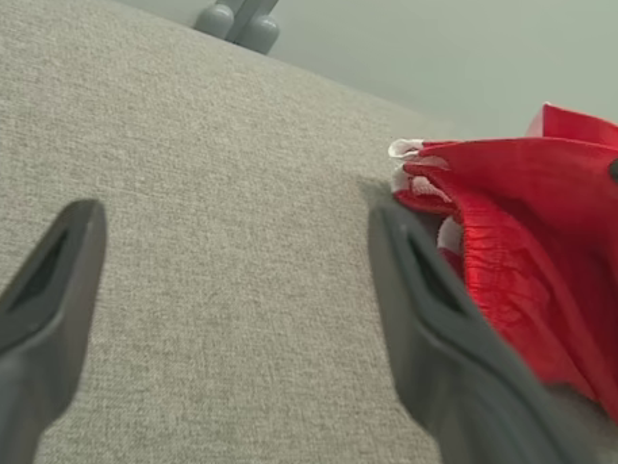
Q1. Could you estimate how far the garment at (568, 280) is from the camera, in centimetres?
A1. about 31.0 cm

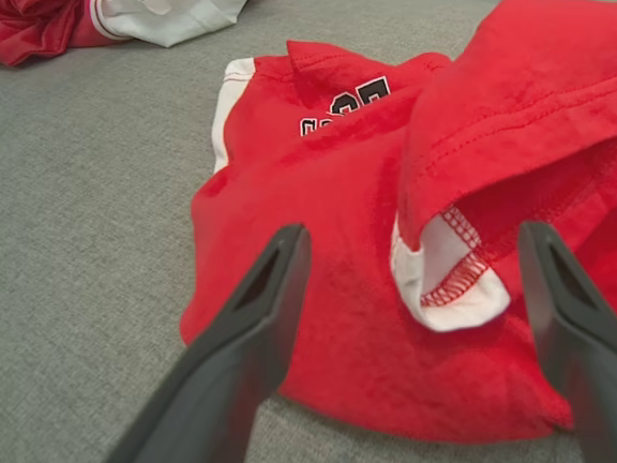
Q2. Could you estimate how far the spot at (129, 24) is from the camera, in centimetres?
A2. about 34.6 cm

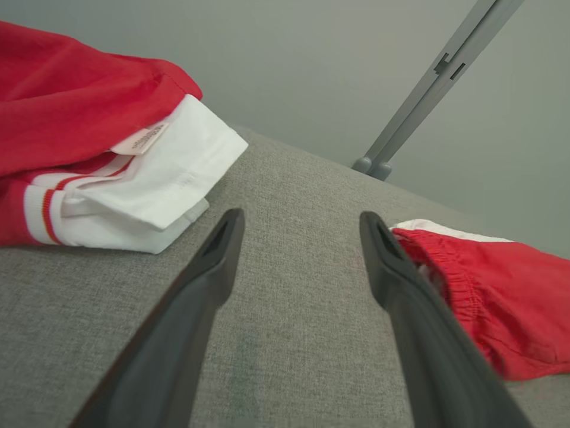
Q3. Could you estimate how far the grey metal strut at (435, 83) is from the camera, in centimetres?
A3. about 48.3 cm

